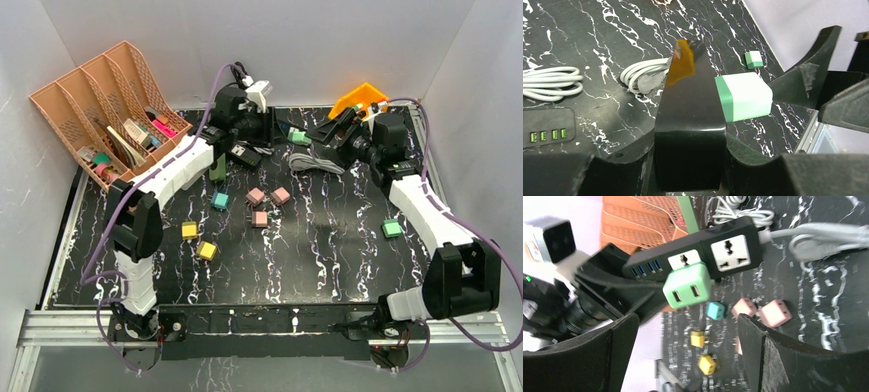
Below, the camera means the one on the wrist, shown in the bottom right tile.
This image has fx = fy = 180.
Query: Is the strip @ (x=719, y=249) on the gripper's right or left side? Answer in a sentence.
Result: Relative to my fingers, the strip @ (x=719, y=249) is on my right.
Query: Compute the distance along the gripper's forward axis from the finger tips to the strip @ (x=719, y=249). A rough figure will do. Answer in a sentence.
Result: The gripper's remaining advance to be level with the strip @ (x=719, y=249) is 7 centimetres.
